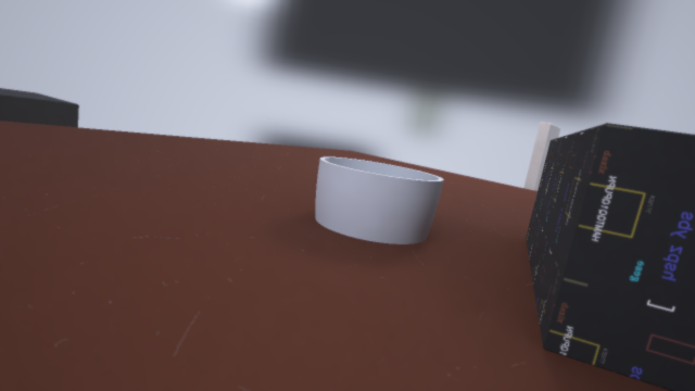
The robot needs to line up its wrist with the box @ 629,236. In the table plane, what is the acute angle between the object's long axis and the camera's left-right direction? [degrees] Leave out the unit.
67
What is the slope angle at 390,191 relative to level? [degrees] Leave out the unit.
89
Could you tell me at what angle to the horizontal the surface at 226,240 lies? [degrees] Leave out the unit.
0
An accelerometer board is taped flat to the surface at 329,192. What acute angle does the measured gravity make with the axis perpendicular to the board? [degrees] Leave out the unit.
87
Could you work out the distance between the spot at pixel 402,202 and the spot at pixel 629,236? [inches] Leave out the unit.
6.2
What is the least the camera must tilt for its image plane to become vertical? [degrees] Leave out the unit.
10
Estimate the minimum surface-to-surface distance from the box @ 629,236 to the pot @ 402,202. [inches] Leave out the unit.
3.1
